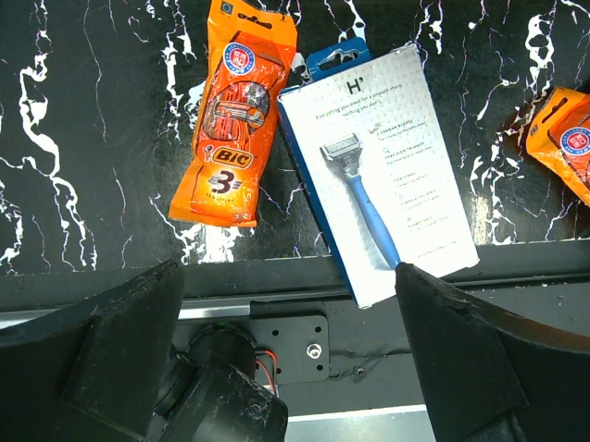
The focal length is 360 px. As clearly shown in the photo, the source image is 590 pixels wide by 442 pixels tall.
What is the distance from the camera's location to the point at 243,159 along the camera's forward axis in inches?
11.71

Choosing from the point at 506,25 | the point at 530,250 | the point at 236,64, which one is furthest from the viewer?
the point at 530,250

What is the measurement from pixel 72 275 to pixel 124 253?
0.175 ft

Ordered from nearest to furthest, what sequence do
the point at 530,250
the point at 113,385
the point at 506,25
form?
the point at 113,385
the point at 506,25
the point at 530,250

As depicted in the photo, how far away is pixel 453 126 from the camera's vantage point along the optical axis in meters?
0.321

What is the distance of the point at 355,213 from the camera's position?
29.2 cm

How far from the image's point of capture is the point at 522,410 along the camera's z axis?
7.0 centimetres

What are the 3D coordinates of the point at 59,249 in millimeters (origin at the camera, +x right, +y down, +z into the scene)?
(-211, 25, 322)

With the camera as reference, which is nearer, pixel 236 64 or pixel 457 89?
pixel 236 64

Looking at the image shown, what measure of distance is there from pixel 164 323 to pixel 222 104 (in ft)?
0.680

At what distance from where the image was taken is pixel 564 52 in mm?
314

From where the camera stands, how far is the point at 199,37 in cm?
29.8

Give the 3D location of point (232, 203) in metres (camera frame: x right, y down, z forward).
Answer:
(-0.051, -0.014, 0.299)

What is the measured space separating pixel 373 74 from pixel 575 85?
0.196m

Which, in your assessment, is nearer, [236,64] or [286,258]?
[236,64]

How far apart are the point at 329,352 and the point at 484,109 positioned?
26.7 centimetres

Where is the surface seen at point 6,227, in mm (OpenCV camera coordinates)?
(-254, 6, 316)

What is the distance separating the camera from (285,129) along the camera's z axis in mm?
294

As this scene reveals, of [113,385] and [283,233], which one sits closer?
[113,385]

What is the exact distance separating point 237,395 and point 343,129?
202mm

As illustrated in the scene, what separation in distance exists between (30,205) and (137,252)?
10.0 centimetres

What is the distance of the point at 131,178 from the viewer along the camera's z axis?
314 mm

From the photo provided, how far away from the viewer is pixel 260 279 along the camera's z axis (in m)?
0.346
